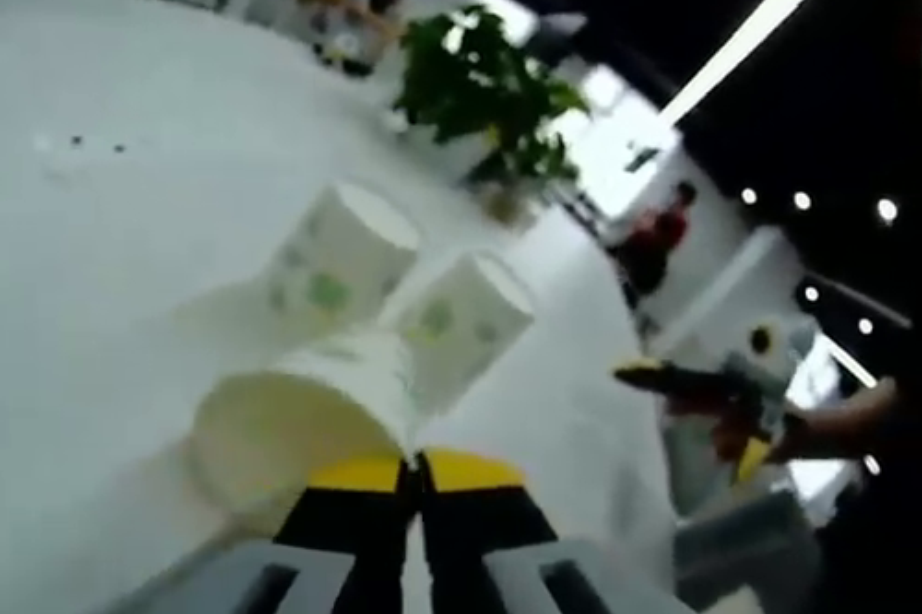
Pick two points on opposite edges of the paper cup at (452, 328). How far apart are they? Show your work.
True size ≈ 5.7 cm
Edges: (419, 295), (490, 365)
Size in pixels = √((490 − 419)² + (365 − 295)²) = 100 px
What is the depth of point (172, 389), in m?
0.141
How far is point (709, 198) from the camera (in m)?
4.160
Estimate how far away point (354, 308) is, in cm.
17.8
